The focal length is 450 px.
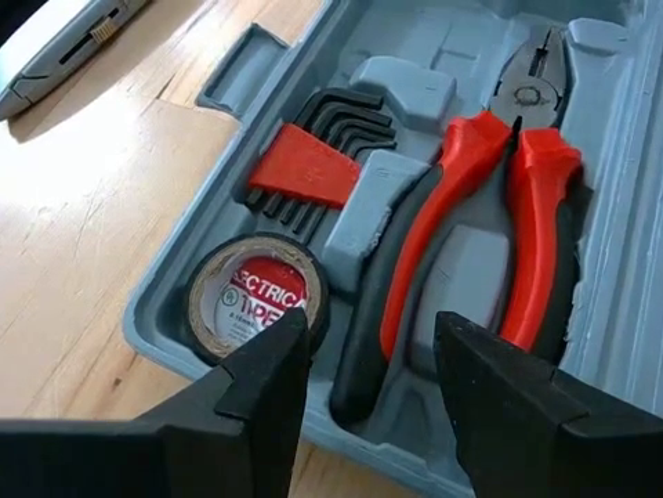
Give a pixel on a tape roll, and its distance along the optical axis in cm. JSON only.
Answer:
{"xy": [258, 293], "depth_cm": 13.5}

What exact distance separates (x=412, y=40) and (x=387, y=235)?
10.8 cm

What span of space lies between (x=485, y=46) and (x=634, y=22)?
53 millimetres

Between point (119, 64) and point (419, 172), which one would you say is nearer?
point (419, 172)

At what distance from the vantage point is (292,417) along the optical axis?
0.276 feet

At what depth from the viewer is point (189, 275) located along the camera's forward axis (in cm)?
13.8

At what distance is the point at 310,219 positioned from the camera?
0.151 m

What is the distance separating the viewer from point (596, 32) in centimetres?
16.7

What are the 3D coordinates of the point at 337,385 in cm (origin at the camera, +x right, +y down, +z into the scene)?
(0.2, 3.7, 12.0)

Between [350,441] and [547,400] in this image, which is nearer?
[547,400]

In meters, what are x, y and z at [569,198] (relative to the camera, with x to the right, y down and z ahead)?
(0.074, -0.016, 0.138)

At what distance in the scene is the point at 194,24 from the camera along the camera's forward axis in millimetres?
227

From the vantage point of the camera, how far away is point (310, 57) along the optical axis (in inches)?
6.90

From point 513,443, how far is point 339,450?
5.3 centimetres

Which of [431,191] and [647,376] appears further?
[431,191]

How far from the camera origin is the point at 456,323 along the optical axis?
0.097m

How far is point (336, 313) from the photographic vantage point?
137 mm

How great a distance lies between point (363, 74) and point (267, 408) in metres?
0.141
